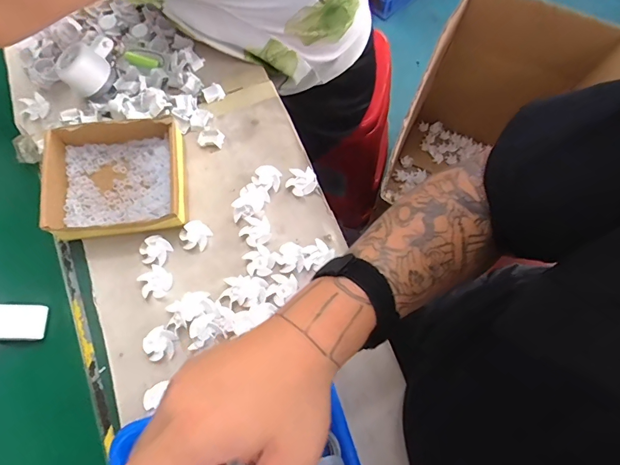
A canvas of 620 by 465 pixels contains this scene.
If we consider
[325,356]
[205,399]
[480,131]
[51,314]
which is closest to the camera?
[205,399]

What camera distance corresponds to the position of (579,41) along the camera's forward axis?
3.228ft

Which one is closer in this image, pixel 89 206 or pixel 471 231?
pixel 471 231

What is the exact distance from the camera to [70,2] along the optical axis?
0.48 meters

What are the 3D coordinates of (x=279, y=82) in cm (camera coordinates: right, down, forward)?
(-4.9, -23.5, 64.2)

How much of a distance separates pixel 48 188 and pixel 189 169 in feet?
0.57

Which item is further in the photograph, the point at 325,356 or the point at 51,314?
the point at 51,314

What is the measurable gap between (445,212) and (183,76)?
43.8cm

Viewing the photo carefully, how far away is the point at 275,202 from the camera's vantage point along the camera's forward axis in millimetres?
552

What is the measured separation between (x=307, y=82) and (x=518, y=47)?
73.1 cm

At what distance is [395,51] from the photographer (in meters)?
1.74

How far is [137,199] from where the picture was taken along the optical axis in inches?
21.13

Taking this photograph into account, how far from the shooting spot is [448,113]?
4.730 ft

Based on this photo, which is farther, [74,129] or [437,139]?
[437,139]

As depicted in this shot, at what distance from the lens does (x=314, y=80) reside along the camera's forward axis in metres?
0.66

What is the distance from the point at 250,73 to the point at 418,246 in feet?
1.46

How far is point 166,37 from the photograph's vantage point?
2.059 feet

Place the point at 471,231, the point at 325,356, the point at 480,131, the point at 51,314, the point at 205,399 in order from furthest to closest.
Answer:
the point at 480,131
the point at 51,314
the point at 471,231
the point at 325,356
the point at 205,399

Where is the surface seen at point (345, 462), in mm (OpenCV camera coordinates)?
(37, 244, 437)

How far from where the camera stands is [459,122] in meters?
1.46

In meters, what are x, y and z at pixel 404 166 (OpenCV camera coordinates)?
(0.333, -0.233, 1.461)

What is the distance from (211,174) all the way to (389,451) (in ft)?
1.34

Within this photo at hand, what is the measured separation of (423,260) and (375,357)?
22.5 cm
